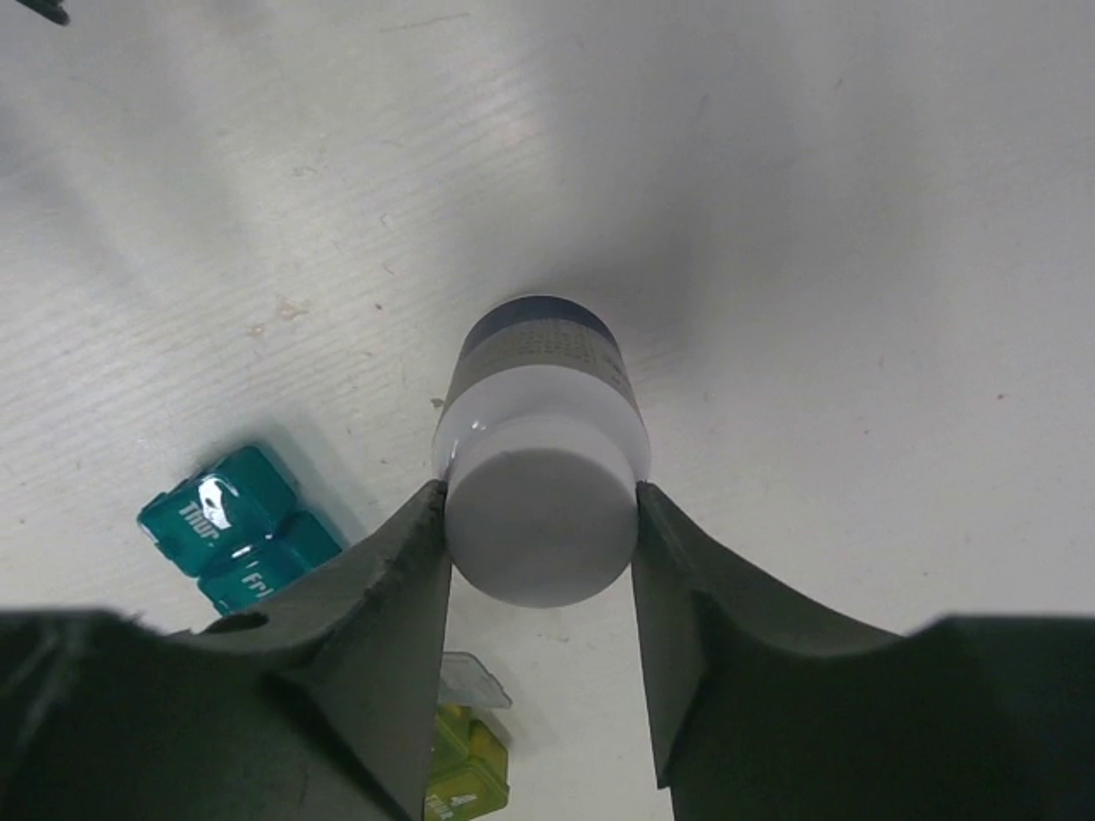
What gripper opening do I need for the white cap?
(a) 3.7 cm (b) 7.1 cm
(a) 3.7 cm
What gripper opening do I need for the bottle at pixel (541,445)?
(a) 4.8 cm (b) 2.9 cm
(a) 4.8 cm
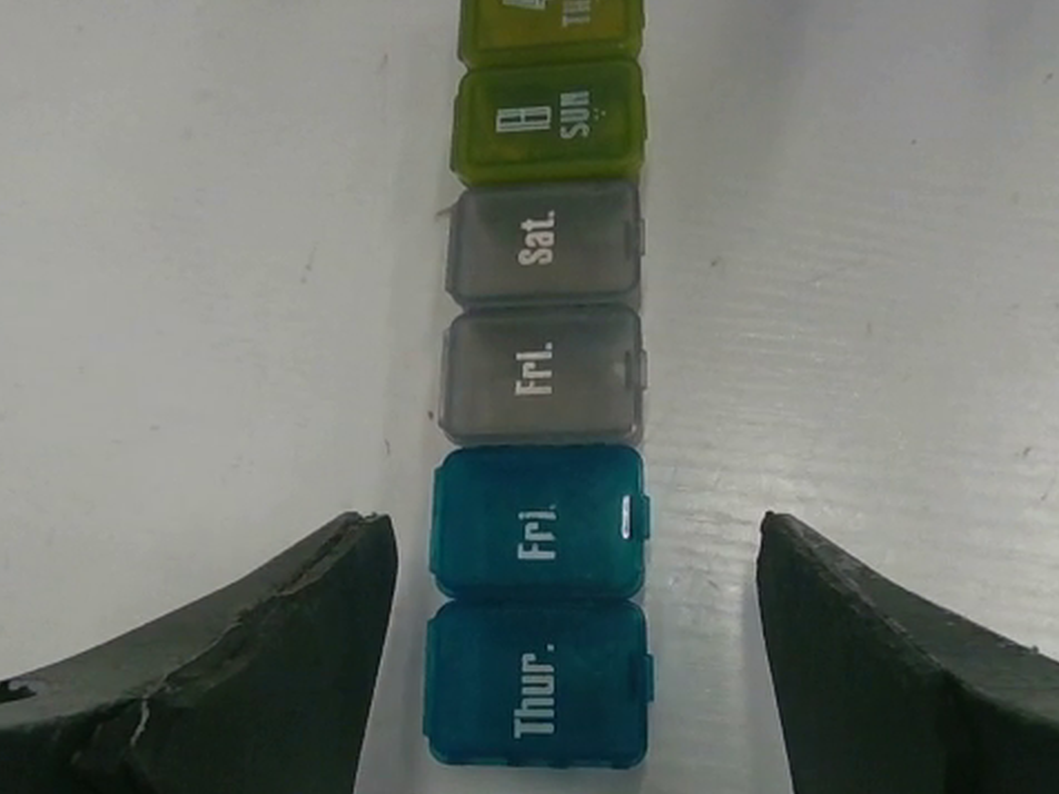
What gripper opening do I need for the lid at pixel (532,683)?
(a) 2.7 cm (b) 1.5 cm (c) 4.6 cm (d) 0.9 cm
(a) 2.7 cm
